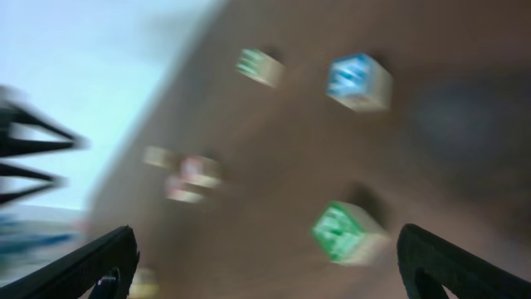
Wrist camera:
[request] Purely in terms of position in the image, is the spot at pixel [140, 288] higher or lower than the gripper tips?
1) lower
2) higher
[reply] 1)
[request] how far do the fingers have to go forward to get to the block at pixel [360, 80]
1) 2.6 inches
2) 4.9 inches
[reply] 2)
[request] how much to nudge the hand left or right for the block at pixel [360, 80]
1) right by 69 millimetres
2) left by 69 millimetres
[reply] 1)
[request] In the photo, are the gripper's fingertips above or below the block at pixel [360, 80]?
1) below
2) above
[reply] 1)
